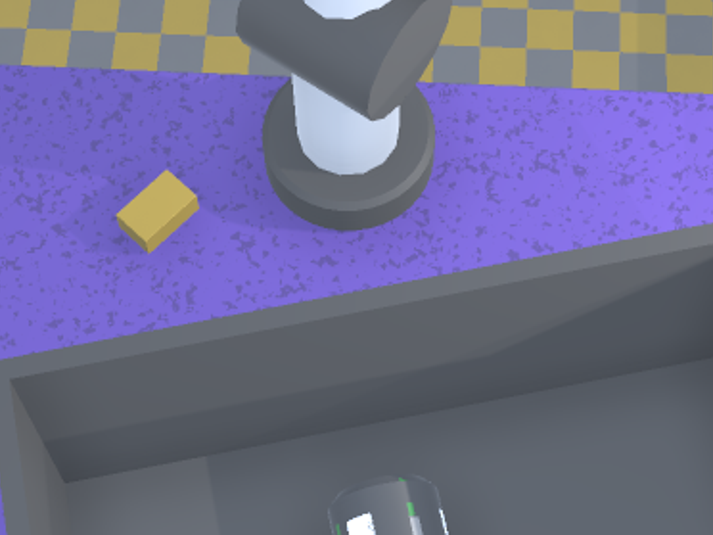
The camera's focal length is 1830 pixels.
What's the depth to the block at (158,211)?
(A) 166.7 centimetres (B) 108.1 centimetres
B

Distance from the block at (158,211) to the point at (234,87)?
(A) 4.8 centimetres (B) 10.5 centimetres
B

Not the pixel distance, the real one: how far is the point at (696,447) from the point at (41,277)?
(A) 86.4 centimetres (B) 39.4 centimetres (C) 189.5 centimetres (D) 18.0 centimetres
B

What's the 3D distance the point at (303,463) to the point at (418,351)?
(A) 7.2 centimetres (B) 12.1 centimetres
B

